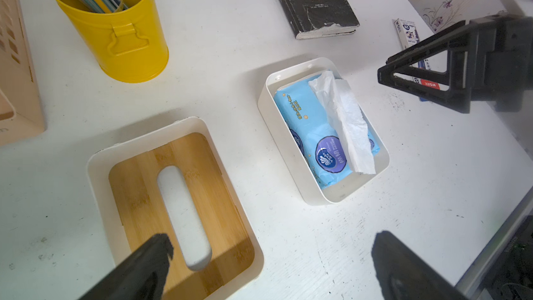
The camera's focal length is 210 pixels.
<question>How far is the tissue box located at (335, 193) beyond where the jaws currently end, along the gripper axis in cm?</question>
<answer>Approximately 14.3 centimeters</answer>
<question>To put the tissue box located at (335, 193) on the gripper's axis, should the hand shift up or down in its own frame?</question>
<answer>Down</answer>
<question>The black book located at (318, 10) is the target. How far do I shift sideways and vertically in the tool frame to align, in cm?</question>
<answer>9.3 centimeters right, 8.0 centimeters up</answer>
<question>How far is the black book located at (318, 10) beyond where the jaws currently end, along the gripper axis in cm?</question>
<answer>Approximately 42.3 centimeters</answer>
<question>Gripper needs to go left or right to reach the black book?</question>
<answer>Right</answer>
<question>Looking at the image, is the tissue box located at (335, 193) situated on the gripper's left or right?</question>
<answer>Right</answer>
